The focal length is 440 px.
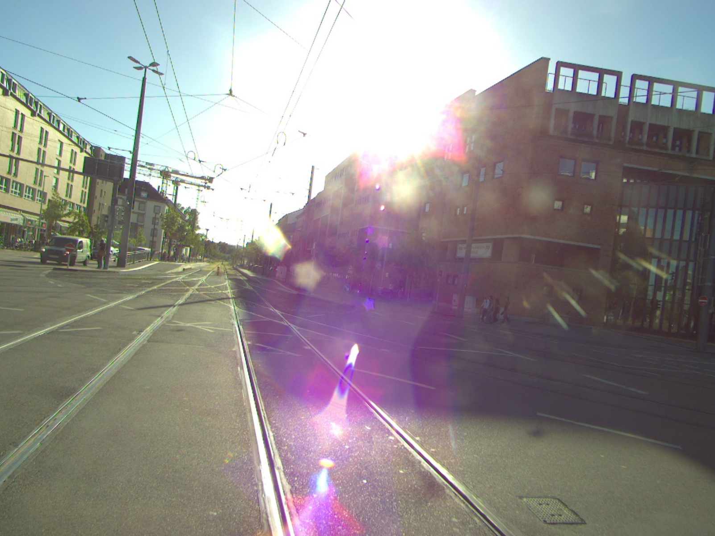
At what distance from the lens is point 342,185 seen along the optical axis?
253 feet

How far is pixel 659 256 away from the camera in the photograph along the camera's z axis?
34363 mm

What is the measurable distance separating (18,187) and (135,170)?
38314 millimetres

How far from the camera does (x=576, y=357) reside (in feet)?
44.5

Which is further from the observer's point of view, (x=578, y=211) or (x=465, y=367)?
(x=578, y=211)

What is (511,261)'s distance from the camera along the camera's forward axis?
35.4 m

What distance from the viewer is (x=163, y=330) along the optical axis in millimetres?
8574

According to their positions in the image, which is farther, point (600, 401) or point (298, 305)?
point (298, 305)

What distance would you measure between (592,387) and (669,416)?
5.76 ft

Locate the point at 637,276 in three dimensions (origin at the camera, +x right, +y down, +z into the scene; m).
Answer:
(22.26, 0.63, 34.93)

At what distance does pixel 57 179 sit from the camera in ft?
231

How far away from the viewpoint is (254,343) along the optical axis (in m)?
8.54

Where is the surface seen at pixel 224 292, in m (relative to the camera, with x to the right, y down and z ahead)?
(-6.19, 1.10, 20.45)

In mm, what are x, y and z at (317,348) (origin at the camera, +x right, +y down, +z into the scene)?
(-791, 1547, 8723)

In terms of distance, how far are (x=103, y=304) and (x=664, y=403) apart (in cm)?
1258

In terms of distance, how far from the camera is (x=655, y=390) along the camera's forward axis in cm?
918

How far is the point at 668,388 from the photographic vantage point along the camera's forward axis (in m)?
9.65

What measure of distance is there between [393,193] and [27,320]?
5365cm

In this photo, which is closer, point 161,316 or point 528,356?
point 161,316

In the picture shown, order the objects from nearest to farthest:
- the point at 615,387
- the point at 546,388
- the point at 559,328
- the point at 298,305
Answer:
the point at 546,388 < the point at 615,387 < the point at 298,305 < the point at 559,328

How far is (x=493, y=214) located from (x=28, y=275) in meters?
32.9

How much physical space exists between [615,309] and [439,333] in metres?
27.1

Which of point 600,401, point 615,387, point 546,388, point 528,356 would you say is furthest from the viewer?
point 528,356
